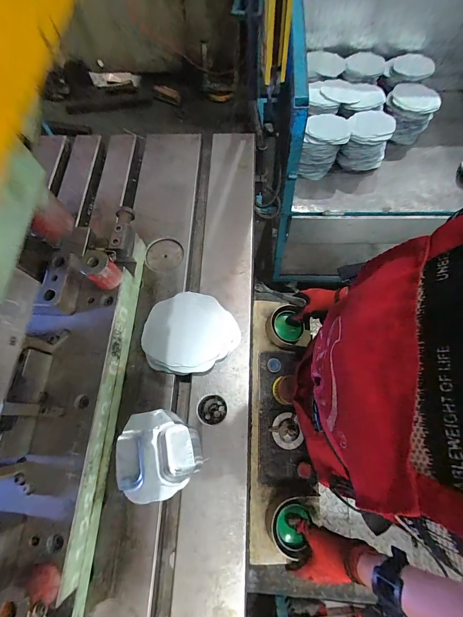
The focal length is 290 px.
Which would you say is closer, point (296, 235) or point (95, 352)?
point (95, 352)

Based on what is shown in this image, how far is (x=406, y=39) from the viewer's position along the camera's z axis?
3.110ft

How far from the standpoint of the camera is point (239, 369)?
0.545m

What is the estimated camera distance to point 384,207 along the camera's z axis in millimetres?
1010

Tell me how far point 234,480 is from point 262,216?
74.3 centimetres

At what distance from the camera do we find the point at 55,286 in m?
0.482

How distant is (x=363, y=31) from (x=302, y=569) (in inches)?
56.57

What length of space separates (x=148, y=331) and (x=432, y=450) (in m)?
0.451

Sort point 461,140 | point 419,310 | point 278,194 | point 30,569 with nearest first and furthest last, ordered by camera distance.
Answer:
point 419,310
point 30,569
point 278,194
point 461,140

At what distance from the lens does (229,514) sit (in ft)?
1.539

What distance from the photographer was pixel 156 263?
2.104ft

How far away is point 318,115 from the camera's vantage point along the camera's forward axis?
0.975 m

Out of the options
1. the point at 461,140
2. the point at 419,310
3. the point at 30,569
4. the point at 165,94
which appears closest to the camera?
the point at 419,310

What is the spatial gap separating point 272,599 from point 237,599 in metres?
0.890

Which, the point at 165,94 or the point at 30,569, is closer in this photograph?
the point at 30,569

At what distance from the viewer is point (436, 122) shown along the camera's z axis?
3.356 ft

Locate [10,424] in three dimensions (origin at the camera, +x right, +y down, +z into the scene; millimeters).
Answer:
(-305, 160, 396)

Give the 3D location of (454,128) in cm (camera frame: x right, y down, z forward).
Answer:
(79.7, -64.3, 102.4)

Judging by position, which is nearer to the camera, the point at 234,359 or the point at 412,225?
the point at 234,359

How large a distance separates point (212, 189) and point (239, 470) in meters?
0.645

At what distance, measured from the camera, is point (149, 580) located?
444mm

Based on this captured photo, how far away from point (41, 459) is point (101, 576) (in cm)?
20.8

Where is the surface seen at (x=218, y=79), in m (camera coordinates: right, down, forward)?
(-0.091, -1.615, 2.015)
